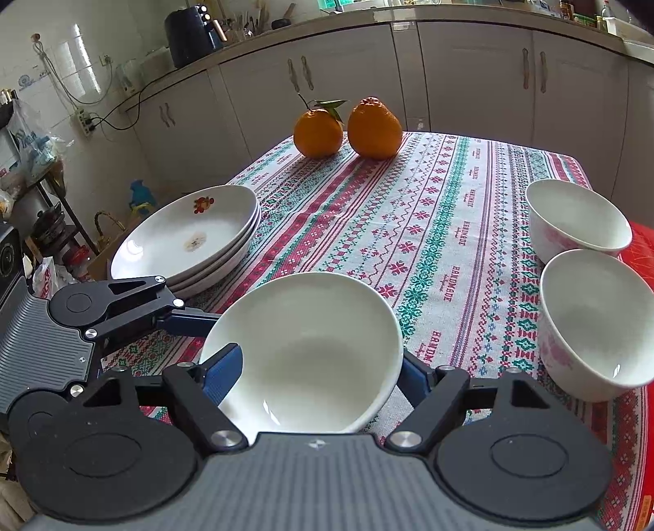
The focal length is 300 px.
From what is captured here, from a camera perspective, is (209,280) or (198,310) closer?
(198,310)

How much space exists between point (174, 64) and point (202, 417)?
1619 mm

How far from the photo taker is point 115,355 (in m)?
0.248

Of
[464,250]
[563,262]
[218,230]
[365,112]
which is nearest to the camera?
[563,262]

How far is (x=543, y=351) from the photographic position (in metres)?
0.144

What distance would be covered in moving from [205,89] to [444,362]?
1.452 m

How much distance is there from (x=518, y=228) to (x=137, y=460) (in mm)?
329

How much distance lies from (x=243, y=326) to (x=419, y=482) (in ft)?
0.449

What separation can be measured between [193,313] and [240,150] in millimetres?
1356

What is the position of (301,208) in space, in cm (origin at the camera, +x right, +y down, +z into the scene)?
(-2.0, -8.6, 35.8)

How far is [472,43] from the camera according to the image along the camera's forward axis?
0.626 metres

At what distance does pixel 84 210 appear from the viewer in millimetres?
1310

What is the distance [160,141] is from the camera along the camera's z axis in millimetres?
1483

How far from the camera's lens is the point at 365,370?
145 mm

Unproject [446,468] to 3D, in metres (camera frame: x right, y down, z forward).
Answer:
(0.024, 0.035, 0.045)

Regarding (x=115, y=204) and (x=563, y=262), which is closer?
(x=563, y=262)

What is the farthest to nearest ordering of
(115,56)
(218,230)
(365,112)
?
(115,56), (365,112), (218,230)

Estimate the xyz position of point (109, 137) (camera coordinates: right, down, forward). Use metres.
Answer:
(-1.216, -0.837, 1.327)

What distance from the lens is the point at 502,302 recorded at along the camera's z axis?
203mm

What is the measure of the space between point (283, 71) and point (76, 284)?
1137 mm

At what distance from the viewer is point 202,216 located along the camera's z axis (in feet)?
1.187

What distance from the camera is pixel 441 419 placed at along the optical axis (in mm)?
63

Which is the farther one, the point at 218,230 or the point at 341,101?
the point at 341,101
